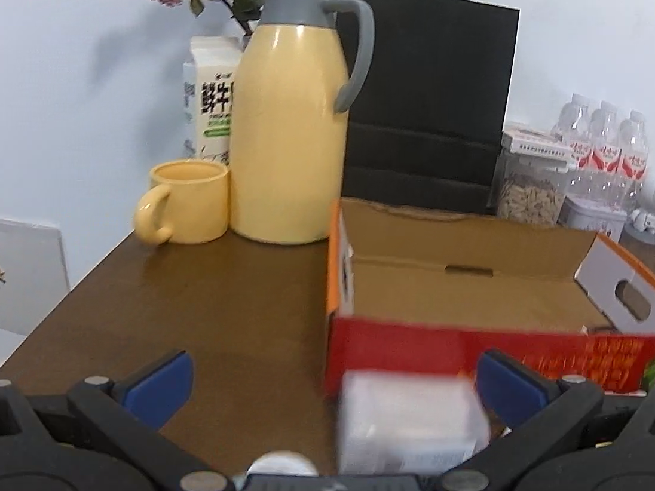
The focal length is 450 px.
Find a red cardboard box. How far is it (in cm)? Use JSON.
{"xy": [426, 290], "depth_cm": 45.7}
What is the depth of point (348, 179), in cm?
64.1
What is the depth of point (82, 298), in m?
0.375
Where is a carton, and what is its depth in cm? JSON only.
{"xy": [210, 71], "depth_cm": 52.6}
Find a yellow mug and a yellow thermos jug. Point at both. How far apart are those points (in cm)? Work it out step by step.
Yellow mug: pixel (183, 206), depth ≈ 48.1 cm
Yellow thermos jug: pixel (293, 98), depth ≈ 45.8 cm
Gap across the image ≈ 16.9 cm
Depth gap = 48.1 - 45.8 = 2.3 cm
Distance = √(gap across the image² + depth gap²) = √(16.9² + 2.3²) = 17.1 cm
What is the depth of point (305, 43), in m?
0.447
